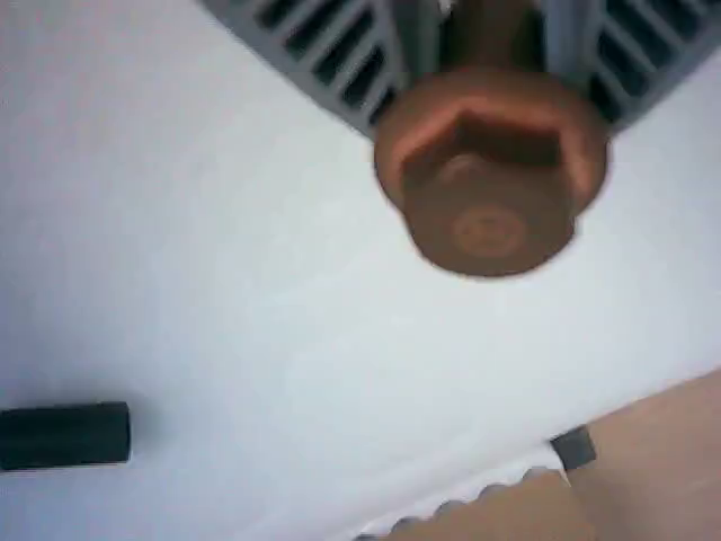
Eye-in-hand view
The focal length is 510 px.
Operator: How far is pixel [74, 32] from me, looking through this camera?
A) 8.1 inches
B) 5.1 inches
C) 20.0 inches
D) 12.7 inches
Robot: D
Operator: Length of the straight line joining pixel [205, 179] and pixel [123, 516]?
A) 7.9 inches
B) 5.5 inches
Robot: A
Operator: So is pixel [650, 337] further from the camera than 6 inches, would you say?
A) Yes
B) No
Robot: A
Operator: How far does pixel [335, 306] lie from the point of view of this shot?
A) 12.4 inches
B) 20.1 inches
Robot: A
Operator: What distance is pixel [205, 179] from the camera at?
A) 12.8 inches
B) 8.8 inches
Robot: A
